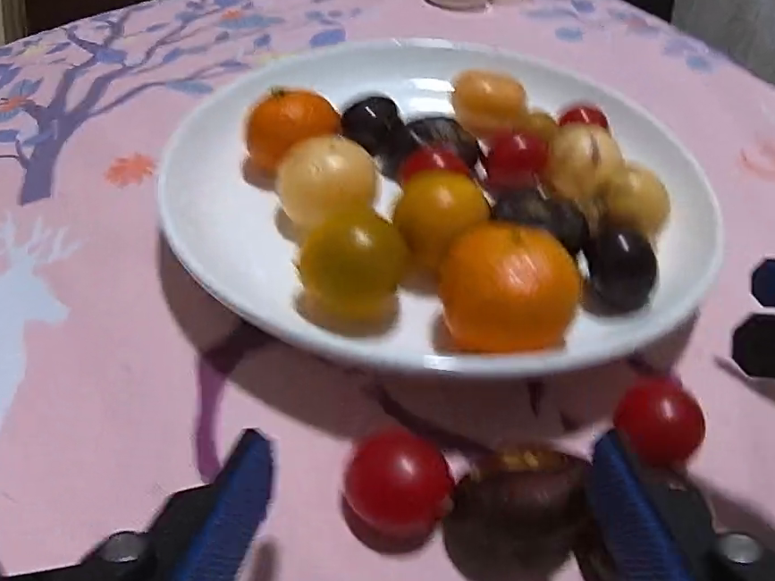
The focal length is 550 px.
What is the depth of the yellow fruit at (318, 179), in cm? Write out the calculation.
True span ≈ 4.1 cm
Edge pixels: (278, 194), (372, 160)
Span in pixels = √((372 - 278)² + (194 - 160)²) = 100 px
Distance from the camera = focal length × true span / span in pixels = 550 × 4.1 / 100 = 22.6 cm
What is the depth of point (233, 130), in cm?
26.4
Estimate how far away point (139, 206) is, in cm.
24.6
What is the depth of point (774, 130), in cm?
37.8
